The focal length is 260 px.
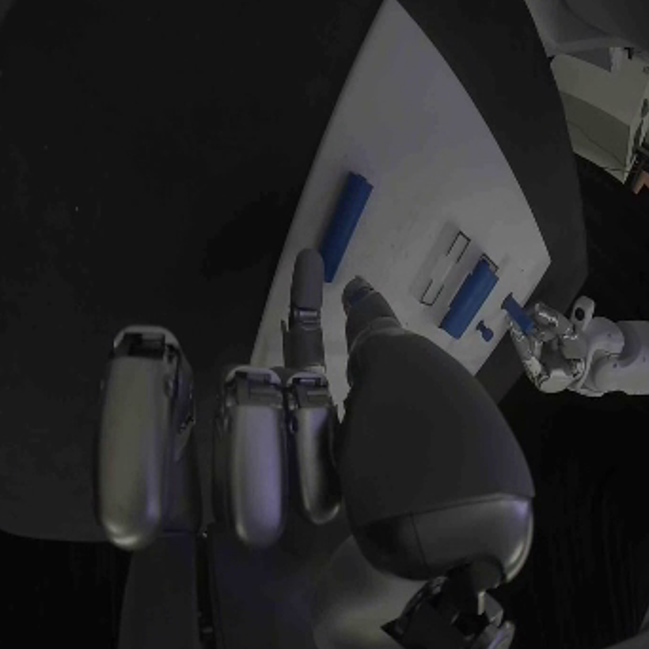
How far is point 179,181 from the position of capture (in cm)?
10.0

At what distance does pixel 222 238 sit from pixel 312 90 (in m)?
0.073

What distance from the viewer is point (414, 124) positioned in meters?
0.124

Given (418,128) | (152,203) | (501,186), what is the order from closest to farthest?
(152,203)
(418,128)
(501,186)

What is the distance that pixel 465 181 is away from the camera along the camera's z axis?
6.22 inches

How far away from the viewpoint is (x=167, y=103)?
8.1 centimetres

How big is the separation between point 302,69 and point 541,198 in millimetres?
271

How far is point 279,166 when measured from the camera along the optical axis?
0.380ft

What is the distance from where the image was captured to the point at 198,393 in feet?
0.553

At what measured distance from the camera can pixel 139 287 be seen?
116mm

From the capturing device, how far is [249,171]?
0.112 meters

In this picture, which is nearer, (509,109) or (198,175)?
(198,175)

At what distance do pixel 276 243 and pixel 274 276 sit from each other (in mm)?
16

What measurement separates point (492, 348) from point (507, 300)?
0.354 feet

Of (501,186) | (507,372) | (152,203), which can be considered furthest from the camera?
(507,372)

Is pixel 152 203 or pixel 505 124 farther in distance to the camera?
pixel 505 124

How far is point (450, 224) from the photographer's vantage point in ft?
0.574

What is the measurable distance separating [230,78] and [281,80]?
22 mm

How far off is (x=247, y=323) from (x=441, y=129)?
155mm

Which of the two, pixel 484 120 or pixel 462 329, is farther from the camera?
pixel 462 329

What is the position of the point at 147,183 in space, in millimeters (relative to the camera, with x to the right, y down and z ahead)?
(-81, -52, 94)

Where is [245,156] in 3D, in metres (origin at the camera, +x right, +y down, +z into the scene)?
(-0.037, -0.063, 0.107)

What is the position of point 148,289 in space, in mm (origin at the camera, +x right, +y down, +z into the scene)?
(-95, -16, 119)
